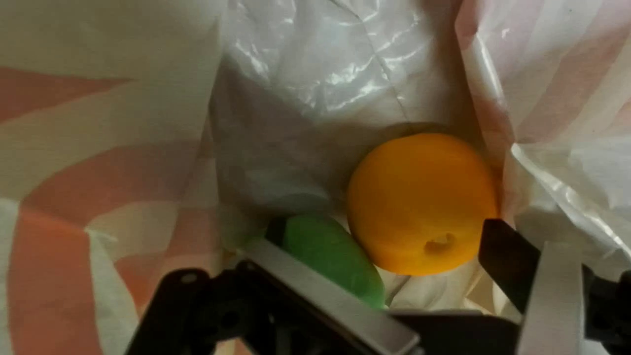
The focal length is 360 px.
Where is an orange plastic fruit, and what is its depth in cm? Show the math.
Position in the image: (418, 197)
Edge pixels: (347, 218), (495, 191)
Span in pixels = sqrt((495 - 347)^2 + (218 - 191)^2) = 150 px
Actual span ≈ 7.2 cm
Distance from the camera = focal length * actual span / span in pixels = 360 * 7.2 / 150 = 17.3 cm
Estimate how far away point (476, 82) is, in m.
0.169
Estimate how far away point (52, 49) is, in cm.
12.3
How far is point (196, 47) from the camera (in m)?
0.138
